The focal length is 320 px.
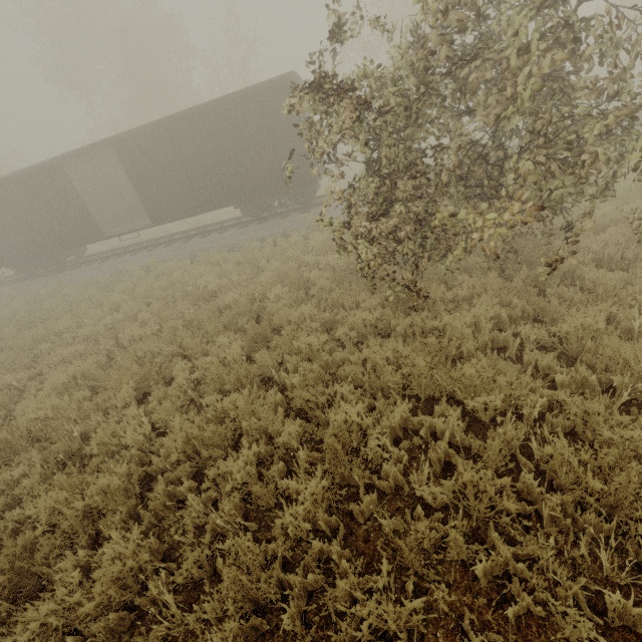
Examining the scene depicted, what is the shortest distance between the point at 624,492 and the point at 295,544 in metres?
3.07

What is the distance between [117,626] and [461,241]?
658 centimetres

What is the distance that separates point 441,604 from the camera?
268cm

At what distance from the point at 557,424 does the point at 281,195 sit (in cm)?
1309

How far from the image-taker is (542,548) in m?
2.83

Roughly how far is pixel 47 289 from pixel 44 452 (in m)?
14.3

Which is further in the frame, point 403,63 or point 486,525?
point 403,63

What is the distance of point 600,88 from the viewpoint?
4.05m

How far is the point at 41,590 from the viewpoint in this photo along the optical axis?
147 inches

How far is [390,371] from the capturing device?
4.61 m

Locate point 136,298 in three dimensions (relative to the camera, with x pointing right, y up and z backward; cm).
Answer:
(-668, 82, -1166)

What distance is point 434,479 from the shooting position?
363cm

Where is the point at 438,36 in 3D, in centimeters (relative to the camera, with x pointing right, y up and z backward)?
(166, 401, -453)

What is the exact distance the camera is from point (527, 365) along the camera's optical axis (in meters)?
4.59

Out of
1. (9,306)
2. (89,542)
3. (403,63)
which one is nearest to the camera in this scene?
(89,542)

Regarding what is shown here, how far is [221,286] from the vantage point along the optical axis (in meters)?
9.69

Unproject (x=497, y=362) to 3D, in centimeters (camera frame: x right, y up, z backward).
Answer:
(249, -59, -454)

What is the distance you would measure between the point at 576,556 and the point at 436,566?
116 cm

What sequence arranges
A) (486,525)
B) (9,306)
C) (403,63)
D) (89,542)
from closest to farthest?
(486,525)
(89,542)
(403,63)
(9,306)

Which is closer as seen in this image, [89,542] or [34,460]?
[89,542]

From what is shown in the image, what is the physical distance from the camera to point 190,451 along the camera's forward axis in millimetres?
4414
